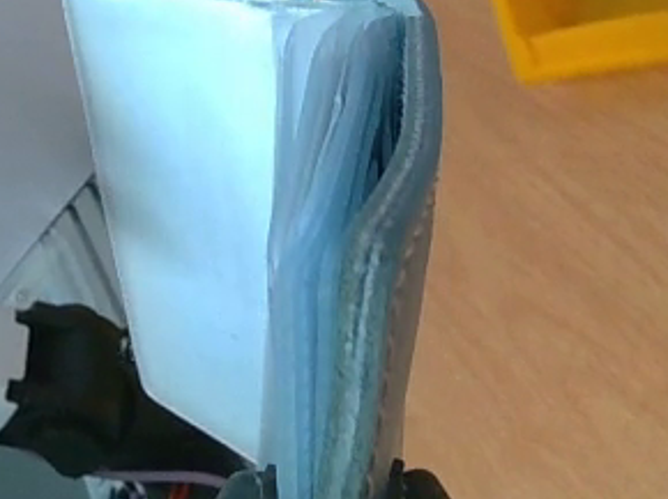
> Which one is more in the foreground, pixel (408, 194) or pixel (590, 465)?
pixel (408, 194)
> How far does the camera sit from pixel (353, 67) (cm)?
10
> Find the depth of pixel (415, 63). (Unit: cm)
9
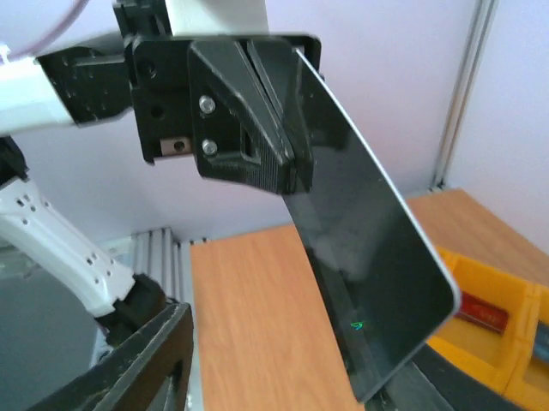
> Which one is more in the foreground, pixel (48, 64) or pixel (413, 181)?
pixel (48, 64)
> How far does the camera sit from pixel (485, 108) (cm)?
74
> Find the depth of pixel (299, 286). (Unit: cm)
65
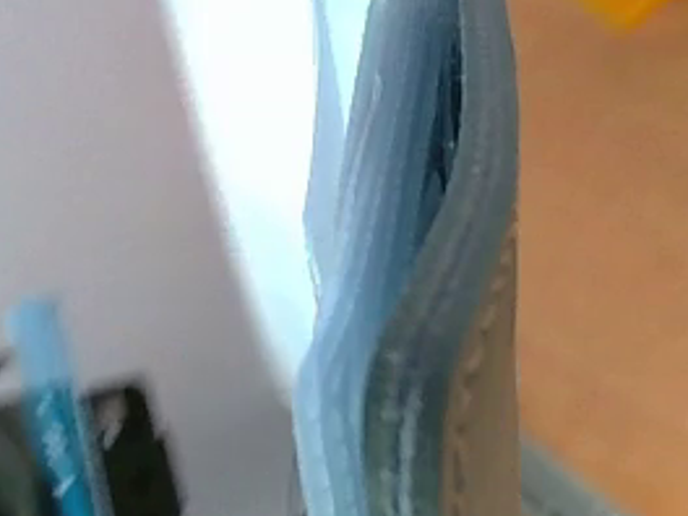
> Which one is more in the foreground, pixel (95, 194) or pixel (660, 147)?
pixel (660, 147)
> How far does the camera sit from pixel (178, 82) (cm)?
78
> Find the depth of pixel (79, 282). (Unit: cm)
79
